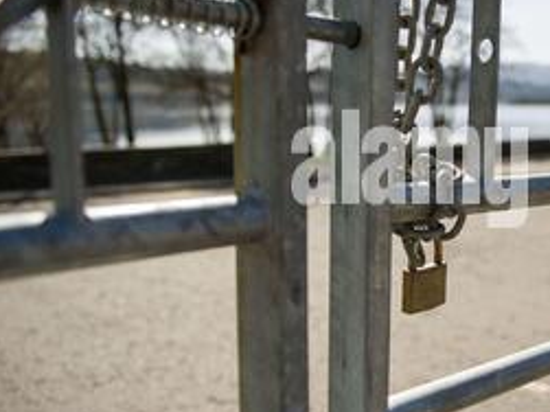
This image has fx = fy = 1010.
Along the camera's viewing axis, the horizontal metal bar at pixel (143,5) is 0.716 m out.
Looking through the camera, the metal chain at pixel (430,49) is about 0.919 m away.
The brass padlock appears at a camera distance of 0.942 m.
The picture puts the metal tubing at pixel (272,176) at a depth of 0.776 m.
From the viewpoint of this photo, the spot at (415,202) is 0.906 m away.
The camera sees the spot at (483,110) at a depth of 1.018 m.
